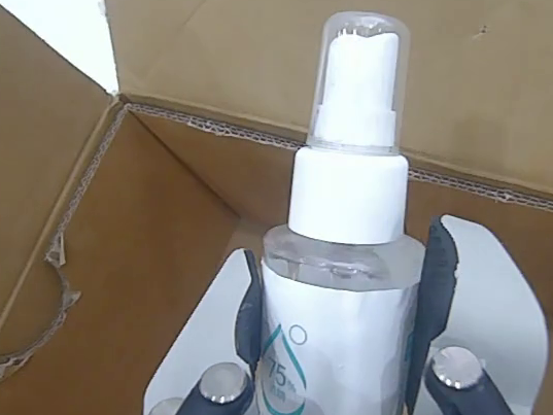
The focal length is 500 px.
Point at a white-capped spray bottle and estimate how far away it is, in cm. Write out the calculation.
Pixel: (343, 268)
Endpoints: (264, 288), (413, 307)
Apparent size = √((413 − 264)² + (307 − 288)²) = 150 px
Physical size ≈ 3.4 cm
Depth = focal length × physical size ÷ apparent size = 500 × 3.4 ÷ 150 = 11.3 cm
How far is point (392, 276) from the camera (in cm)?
11.0
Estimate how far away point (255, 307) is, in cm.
11.4
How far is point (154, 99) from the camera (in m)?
0.240
